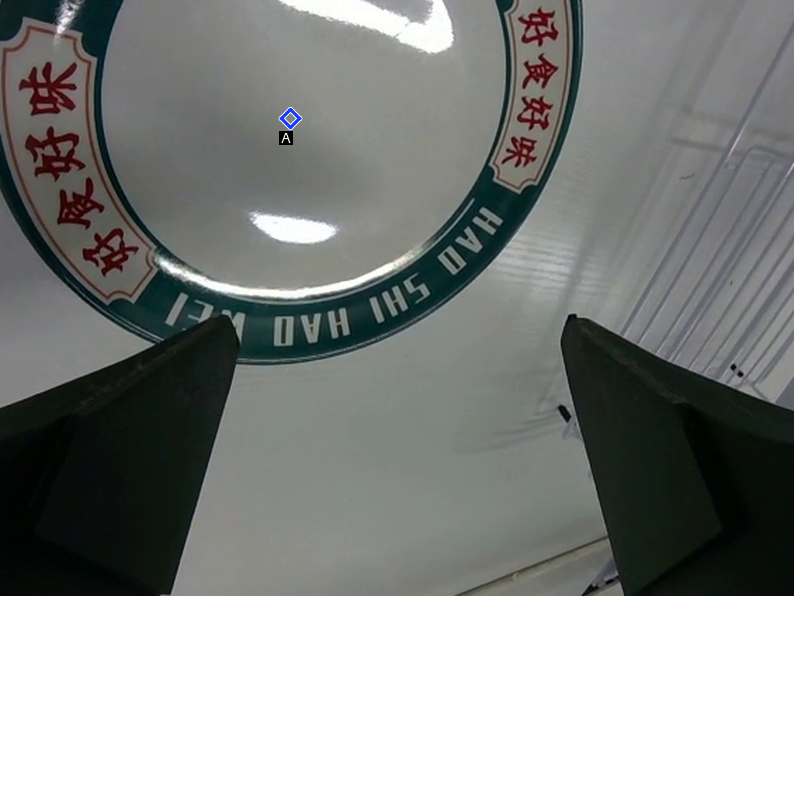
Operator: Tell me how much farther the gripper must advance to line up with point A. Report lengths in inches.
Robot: 2.4
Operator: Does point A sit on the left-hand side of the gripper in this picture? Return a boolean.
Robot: True
